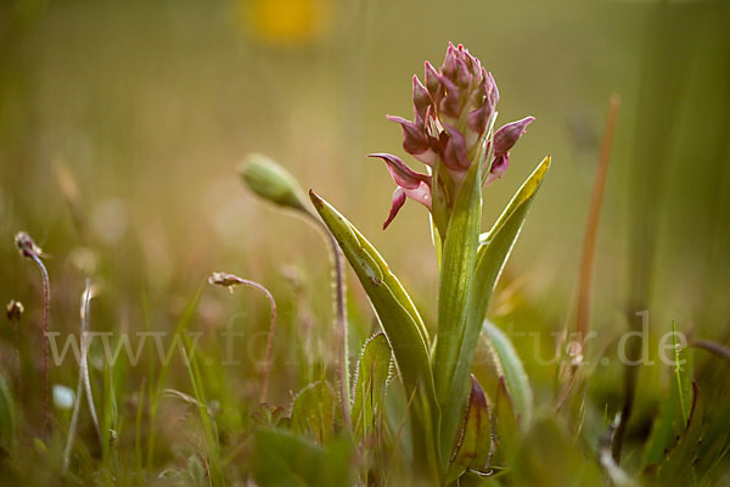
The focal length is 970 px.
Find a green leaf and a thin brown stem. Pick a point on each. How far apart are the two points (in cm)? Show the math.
Green leaf: at (486, 283), depth ≈ 22.1 cm
Thin brown stem: at (595, 224), depth ≈ 29.6 cm
Difference across the image ≈ 4.5 cm
Depth difference = 29.6 - 22.1 = 7.5 cm
Straight-line distance = √(difference across the image² + depth difference²) = √(4.5² + 7.5²) = 8.7 cm
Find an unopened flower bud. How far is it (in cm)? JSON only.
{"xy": [271, 182], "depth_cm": 27.2}
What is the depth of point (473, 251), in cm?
21.6
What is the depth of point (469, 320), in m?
0.22
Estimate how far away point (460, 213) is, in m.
0.21
